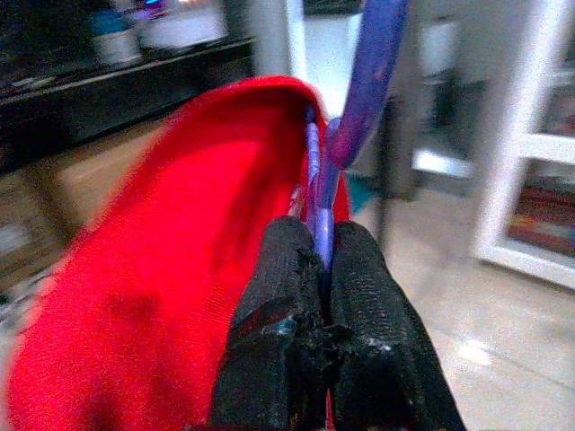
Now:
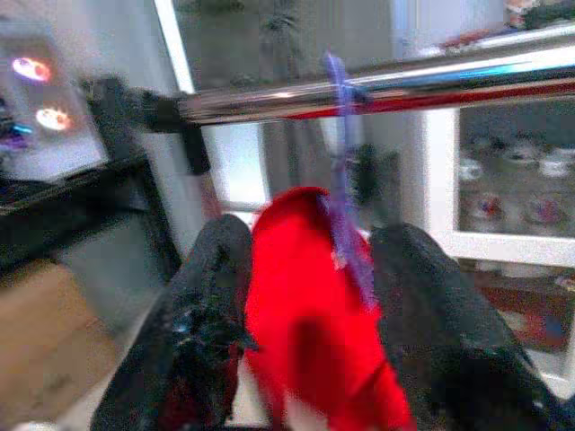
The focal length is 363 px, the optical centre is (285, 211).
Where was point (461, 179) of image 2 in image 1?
[559, 88]
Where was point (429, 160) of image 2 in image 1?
[534, 66]
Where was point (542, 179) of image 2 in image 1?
out of view
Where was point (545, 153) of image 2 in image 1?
out of view
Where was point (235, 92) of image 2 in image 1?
out of view
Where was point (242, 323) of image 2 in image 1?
on the gripper
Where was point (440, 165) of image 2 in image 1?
[544, 72]
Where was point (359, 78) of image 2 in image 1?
out of view
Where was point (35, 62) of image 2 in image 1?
out of view
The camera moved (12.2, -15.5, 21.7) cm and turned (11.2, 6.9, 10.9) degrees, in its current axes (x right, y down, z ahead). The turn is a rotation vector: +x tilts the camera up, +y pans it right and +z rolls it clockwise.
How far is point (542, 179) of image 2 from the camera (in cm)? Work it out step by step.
Match in image 1: out of view, so can't triangulate
Depth ~ 71.6 cm
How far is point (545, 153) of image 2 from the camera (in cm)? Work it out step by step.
Match in image 1: out of view, so can't triangulate
Depth ~ 69.5 cm
